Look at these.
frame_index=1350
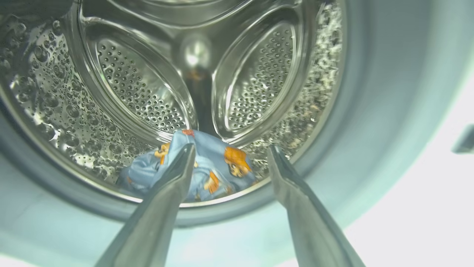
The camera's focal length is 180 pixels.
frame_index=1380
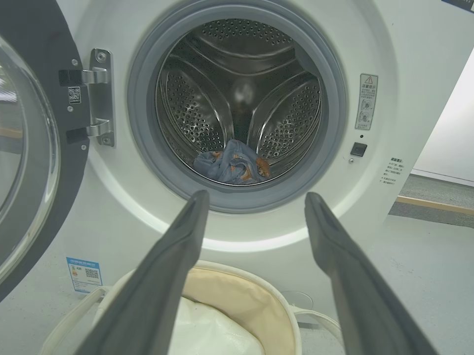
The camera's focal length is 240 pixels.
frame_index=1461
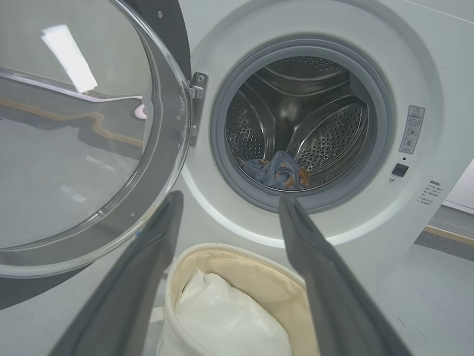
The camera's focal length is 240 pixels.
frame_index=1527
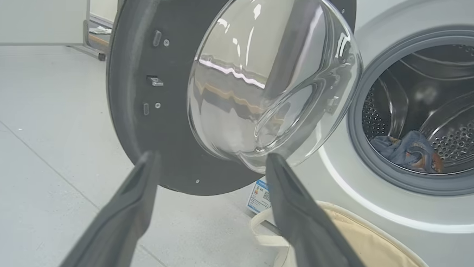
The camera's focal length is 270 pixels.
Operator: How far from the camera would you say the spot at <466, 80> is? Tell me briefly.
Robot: Somewhere near 29.9 inches.
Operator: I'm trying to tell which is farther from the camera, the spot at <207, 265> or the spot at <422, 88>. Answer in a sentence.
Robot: The spot at <422, 88> is further.
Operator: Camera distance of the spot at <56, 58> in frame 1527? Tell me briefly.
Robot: Roughly 62.7 inches.
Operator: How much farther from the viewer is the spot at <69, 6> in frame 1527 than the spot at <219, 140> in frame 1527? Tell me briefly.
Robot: Just about 47.9 inches.
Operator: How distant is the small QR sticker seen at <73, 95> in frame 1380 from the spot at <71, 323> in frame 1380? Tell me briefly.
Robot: Straight line: 13.8 inches.
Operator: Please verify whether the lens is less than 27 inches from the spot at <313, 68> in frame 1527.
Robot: yep
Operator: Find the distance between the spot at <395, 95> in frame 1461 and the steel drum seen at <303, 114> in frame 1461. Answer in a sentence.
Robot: It's about 14.8 inches.
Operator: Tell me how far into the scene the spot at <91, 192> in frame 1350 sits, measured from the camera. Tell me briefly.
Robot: About 8.5 inches from the camera.
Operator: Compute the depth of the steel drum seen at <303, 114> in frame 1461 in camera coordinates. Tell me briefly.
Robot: Roughly 29.8 inches from the viewpoint.
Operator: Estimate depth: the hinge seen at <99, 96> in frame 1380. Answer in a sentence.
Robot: I'd estimate 14.1 inches.
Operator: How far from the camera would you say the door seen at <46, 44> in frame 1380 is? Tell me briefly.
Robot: Approximately 10.2 inches.
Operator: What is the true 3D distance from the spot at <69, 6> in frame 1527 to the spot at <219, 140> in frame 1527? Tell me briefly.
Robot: Around 70.8 inches.
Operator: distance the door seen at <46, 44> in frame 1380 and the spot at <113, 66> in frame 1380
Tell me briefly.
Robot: Roughly 3.5 inches.
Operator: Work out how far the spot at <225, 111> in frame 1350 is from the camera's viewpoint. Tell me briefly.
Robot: 17.7 inches, roughly.
